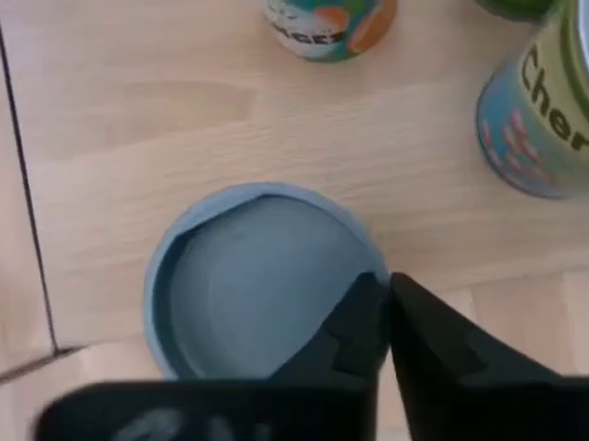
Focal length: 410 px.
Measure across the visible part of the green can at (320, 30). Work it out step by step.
Physical size: about 4.8 cm
Opposite edges: (274, 30), (386, 30)
Size in the image = 386 - 274 = 112 px
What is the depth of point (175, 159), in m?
0.19
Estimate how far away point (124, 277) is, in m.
0.20
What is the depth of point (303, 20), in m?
0.15
